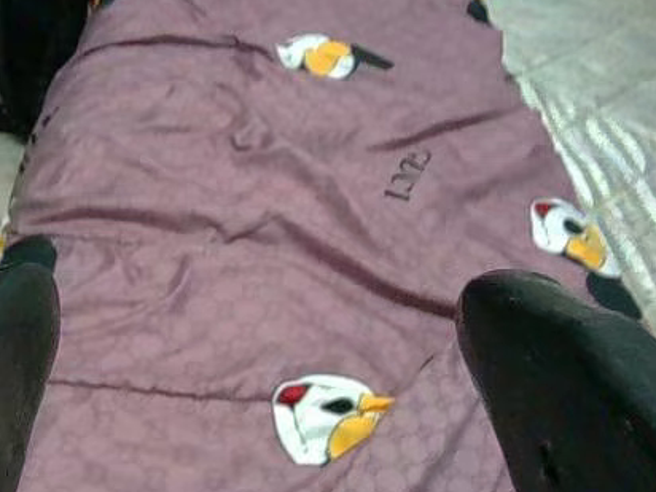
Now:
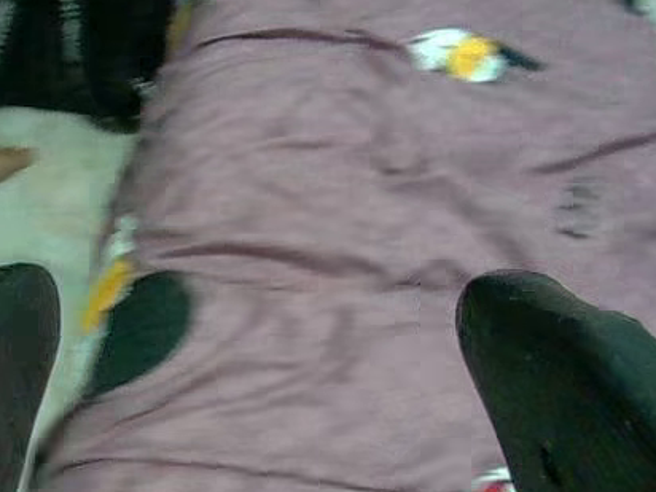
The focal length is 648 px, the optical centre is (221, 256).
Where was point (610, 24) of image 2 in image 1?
[457, 31]
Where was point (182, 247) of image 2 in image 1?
[48, 214]
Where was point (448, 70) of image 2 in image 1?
[306, 68]
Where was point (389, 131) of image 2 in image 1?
[246, 117]
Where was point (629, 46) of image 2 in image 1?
[472, 49]
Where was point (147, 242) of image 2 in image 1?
[21, 214]
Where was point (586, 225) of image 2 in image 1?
[411, 189]
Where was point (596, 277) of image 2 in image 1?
[412, 230]
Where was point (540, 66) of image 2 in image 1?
[388, 64]
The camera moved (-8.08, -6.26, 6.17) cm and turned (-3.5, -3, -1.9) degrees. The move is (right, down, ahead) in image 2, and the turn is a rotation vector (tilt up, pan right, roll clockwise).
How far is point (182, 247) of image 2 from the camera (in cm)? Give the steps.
In image 1: (48, 214)
Lens distortion: small
Without the rotation = (48, 214) rotated by (3.5, 3, 1.9) degrees = (85, 170)
Shift in x = 85 - 182 = -97 px
Pixels from centre = 85 - 221 = -136 px
Depth = (focal length · move right - pixels from centre · move ahead) / shift = (648 · (-8.08) - (-136) · 6.17) / (-97) = (-5235.84 - (-839.12)) / (-97) = -4396.72 / (-97) = 45.3 cm
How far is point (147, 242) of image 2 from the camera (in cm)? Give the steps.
In image 1: (21, 214)
Lens distortion: small
Without the rotation = (21, 214) rotated by (3.5, 3, 1.9) degrees = (59, 169)
Shift in x = 59 - 147 = -88 px
Pixels from centre = 59 - 221 = -162 px
Depth = (focal length · move right - pixels from centre · move ahead) / shift = (648 · (-8.08) - (-162) · 6.17) / (-88) = (-5235.84 - (-999.54)) / (-88) = -4236.3 / (-88) = 48.1 cm
